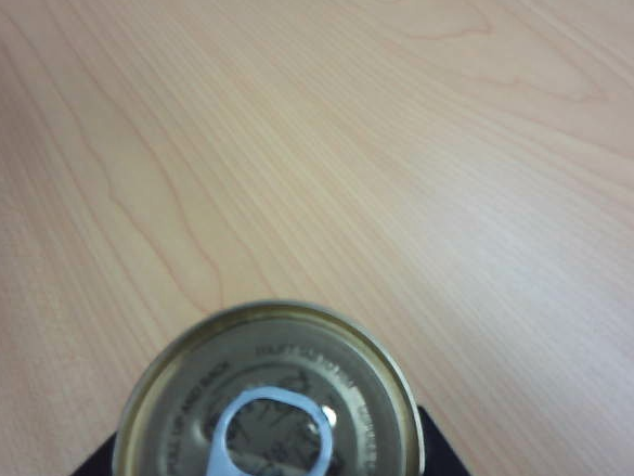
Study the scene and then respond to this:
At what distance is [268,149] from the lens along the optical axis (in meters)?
0.241

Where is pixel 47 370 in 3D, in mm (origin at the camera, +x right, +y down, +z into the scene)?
(-103, 51, 193)

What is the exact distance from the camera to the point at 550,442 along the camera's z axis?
16.3cm

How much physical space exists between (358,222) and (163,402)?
0.133 m

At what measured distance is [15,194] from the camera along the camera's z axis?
0.239 m

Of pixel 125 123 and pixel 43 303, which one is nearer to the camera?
pixel 43 303

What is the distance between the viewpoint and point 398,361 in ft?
0.596

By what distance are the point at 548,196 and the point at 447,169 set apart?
45 millimetres

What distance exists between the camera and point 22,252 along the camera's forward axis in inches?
8.70

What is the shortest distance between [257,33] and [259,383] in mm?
243

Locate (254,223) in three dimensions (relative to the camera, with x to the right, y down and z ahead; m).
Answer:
(-0.028, -0.006, 0.219)

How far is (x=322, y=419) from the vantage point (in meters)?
0.093

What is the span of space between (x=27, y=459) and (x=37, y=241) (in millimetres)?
93

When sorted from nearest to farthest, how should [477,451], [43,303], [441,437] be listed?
[441,437]
[477,451]
[43,303]

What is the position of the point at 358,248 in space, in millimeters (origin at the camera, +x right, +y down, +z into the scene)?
(17, 5, 208)

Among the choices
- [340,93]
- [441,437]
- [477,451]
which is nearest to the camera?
[441,437]

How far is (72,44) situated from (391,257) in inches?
9.10

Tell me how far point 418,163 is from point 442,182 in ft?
0.050

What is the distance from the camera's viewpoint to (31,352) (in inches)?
7.74

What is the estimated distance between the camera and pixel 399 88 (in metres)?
0.255

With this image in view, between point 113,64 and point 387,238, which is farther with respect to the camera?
point 113,64

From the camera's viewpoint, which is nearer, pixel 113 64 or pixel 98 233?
pixel 98 233

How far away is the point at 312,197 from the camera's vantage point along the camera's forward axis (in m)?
0.224
